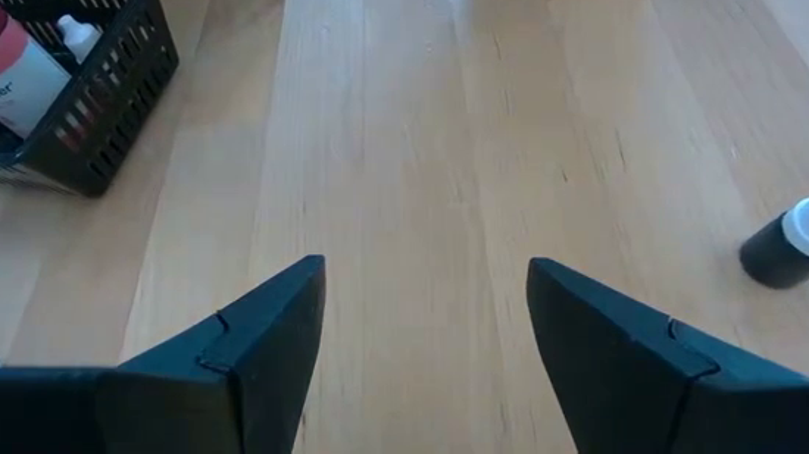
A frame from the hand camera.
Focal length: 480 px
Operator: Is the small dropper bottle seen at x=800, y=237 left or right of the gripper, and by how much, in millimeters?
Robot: 111 millimeters to the right
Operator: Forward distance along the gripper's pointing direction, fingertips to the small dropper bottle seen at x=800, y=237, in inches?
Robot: 1.1 inches
